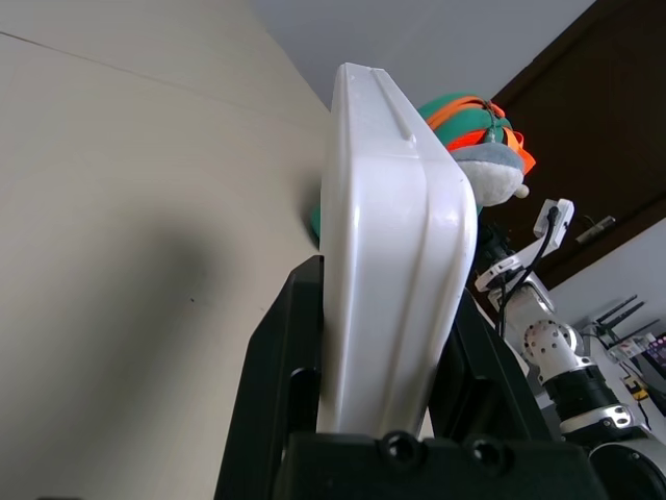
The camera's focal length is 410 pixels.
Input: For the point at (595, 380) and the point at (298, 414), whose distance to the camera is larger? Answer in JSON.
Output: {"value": "point at (595, 380)"}
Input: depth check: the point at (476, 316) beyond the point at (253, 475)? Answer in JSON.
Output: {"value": true}
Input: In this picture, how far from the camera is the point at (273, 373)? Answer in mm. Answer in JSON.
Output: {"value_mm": 81}
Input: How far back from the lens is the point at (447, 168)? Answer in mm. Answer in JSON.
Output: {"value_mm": 83}
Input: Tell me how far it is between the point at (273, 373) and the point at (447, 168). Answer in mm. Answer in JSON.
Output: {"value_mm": 54}
